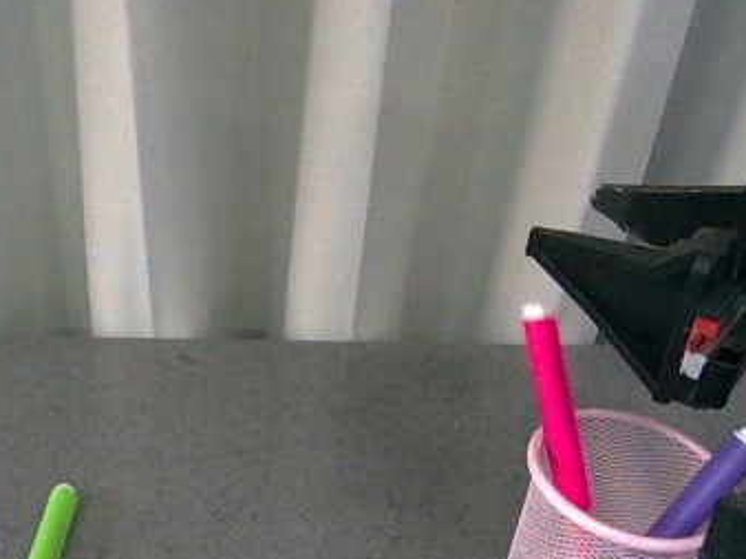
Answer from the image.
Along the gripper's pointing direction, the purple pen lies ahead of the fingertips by 20.7 centimetres.
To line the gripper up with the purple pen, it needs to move 18.7 centimetres right.
